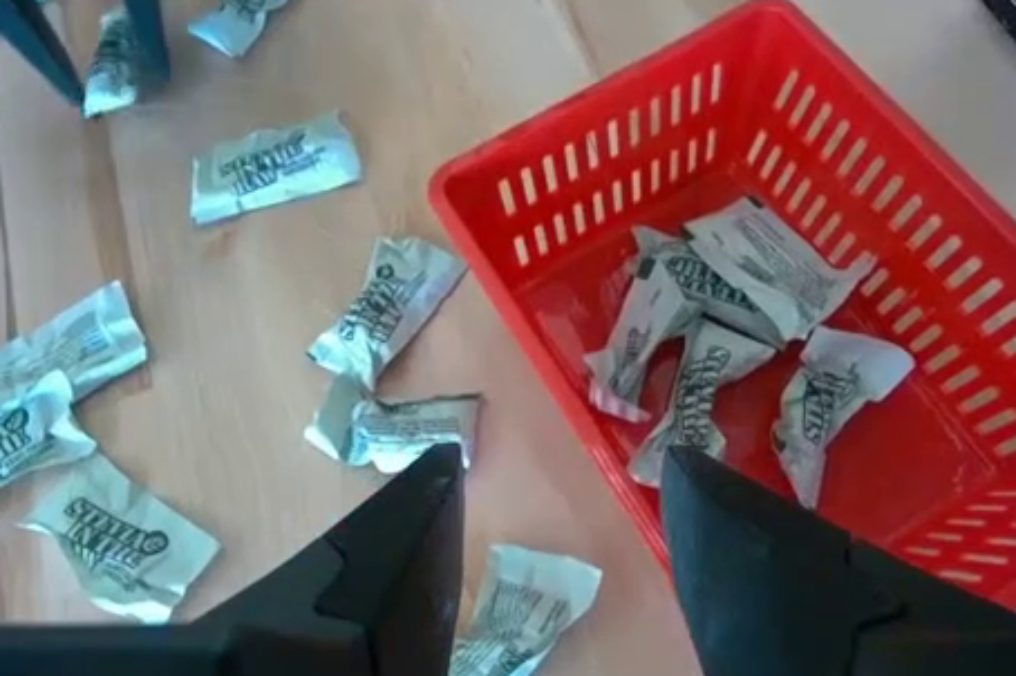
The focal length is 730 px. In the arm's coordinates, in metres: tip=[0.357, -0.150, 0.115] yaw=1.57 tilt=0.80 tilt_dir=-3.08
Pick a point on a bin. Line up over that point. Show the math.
Bin: pixel (728, 330)
Spot straight below the gripper: (564, 575)
Offset right in the picture ≈ 0.051 m
Offset up in the picture ≈ 0.068 m
Picture right, in the arm's axes = (cos(yaw), sin(yaw)) = (cos(1.57), sin(1.57)) = (0.001, 1.000)
Picture up, in the arm's axes = (-sin(yaw), cos(yaw)) = (-1.000, 0.001)
Move = offset right · picture right + offset up · picture up = 0.051 · (0.001, 1.000) + 0.068 · (-1.000, 0.001) = (-0.068, 0.051) m
New position = tip + move = (0.357, -0.150) + (-0.068, 0.051) = (0.289, -0.099) m
Length of the move = √((-0.068)² + 0.051²) = 0.085 m
Lined up to begin with (within 0.02 m)? 0.085 ≥ 0.02, so no
